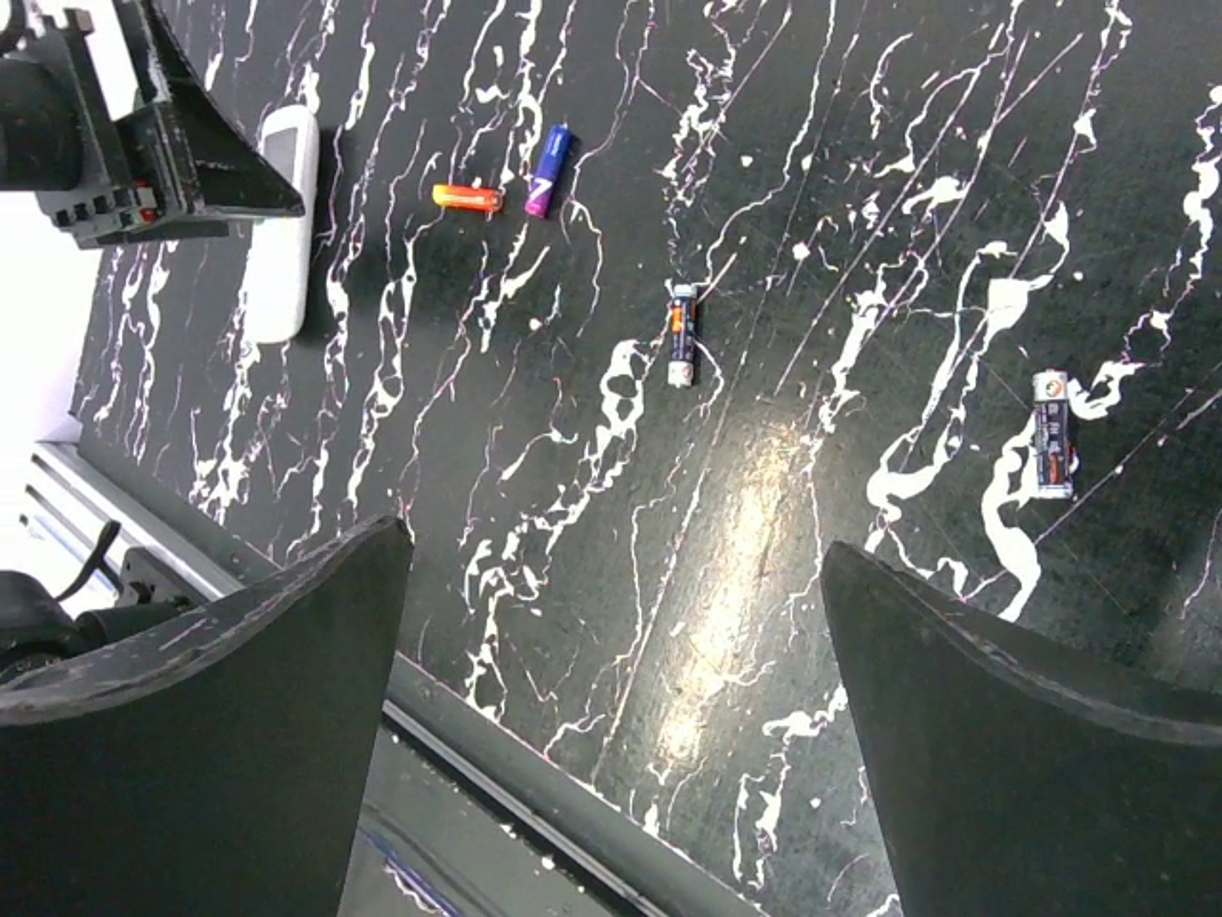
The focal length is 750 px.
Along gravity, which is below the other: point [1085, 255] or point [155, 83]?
It's point [1085, 255].
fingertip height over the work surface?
The tips are 16.6 cm up.
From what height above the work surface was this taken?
The camera is at 29.2 cm.
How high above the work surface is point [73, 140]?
It's 14.1 cm up.
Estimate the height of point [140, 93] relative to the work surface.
Its height is 12.2 cm.
